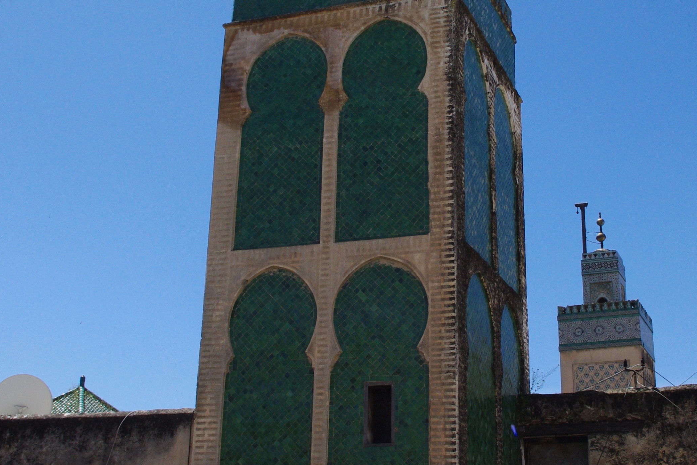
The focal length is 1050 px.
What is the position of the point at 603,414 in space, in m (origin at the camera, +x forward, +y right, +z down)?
(11.46, 2.81, 2.00)

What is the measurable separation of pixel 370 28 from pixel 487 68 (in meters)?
1.74

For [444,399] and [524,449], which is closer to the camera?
[444,399]

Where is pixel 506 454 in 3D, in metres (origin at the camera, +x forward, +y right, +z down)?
(11.55, 1.74, 2.45)

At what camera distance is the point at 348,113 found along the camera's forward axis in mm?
11607

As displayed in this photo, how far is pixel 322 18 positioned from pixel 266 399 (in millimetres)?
4346

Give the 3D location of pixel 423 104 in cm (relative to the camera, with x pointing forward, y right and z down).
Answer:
(1126, 81, -138)

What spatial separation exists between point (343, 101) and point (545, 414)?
421 cm

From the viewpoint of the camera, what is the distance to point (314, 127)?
11.7m

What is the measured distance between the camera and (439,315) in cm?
1049

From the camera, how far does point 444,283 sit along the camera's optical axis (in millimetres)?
10557

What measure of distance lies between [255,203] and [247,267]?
2.42ft

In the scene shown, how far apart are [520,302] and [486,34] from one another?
3355 millimetres

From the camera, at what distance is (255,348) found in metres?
11.2

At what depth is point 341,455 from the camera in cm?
1048

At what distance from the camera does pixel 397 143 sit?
11.3 meters

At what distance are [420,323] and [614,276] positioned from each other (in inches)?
641

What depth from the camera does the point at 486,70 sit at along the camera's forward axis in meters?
12.7

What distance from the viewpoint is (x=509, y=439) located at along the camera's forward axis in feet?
38.6
